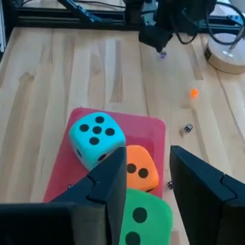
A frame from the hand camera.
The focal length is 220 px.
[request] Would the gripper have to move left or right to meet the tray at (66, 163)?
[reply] left
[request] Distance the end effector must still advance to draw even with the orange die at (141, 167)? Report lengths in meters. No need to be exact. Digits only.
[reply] 0.22
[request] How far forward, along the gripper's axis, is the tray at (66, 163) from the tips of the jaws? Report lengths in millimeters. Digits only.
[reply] 287
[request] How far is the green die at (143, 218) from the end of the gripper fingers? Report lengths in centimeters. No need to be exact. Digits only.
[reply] 17
